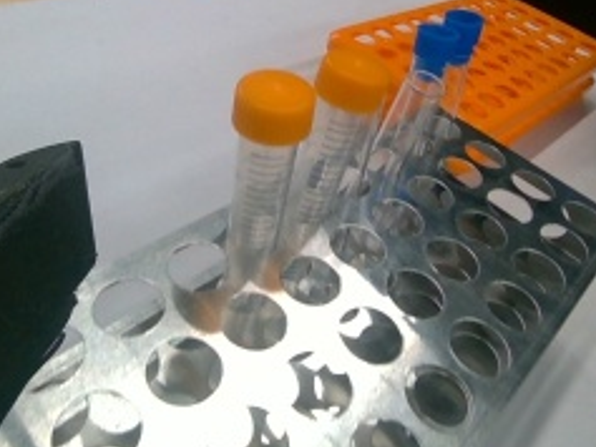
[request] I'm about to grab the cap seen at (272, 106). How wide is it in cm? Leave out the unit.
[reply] 2.0
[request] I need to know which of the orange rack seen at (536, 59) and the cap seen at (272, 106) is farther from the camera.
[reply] orange rack
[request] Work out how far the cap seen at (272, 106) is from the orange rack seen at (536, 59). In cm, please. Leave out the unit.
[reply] 33.0
